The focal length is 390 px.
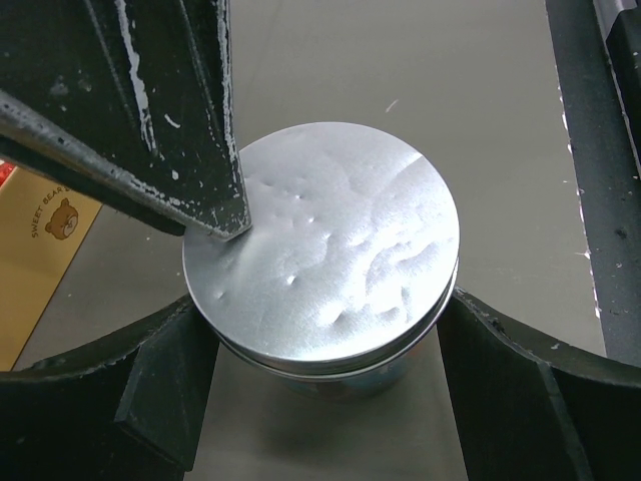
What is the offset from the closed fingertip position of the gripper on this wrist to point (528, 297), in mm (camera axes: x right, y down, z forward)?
(85, 5, 16)

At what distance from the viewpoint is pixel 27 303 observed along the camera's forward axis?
0.594 feet

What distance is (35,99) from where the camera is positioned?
2.68 inches

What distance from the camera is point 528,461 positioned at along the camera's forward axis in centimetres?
7.8

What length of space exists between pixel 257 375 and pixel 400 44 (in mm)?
216

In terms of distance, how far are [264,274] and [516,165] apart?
0.151 meters

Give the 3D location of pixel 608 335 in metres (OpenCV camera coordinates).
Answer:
(0.122, 0.041, 0.167)

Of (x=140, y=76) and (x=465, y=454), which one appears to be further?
(x=465, y=454)

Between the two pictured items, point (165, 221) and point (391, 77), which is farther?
point (391, 77)

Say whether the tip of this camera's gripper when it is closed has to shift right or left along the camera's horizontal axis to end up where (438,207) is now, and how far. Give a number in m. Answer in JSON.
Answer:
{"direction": "right", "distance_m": 0.031}

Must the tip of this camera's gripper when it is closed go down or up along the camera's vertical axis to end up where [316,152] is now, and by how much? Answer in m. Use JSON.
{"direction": "up", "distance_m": 0.048}

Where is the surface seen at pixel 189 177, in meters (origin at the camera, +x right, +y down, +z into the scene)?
(-0.034, -0.016, 0.097)

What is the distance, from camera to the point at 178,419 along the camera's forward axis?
10.4 centimetres

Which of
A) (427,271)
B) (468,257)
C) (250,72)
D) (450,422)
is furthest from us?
(250,72)

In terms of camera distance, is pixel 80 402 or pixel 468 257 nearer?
pixel 80 402

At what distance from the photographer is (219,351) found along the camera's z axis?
0.559 ft

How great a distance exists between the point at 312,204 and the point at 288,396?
0.085 meters

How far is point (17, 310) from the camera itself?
0.579 feet

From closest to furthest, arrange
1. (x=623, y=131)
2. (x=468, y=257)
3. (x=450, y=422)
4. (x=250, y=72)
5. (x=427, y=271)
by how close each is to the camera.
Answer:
(x=427, y=271), (x=450, y=422), (x=468, y=257), (x=623, y=131), (x=250, y=72)

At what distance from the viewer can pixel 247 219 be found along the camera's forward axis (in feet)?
0.370

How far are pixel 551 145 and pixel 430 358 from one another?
12.8cm

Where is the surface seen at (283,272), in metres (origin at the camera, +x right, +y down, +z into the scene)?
(-0.011, 0.008, 0.107)

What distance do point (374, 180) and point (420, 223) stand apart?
20 millimetres

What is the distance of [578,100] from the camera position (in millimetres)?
224

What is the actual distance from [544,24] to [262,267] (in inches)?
9.83

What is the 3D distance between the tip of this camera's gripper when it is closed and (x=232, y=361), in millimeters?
55

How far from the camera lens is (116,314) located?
0.185 m
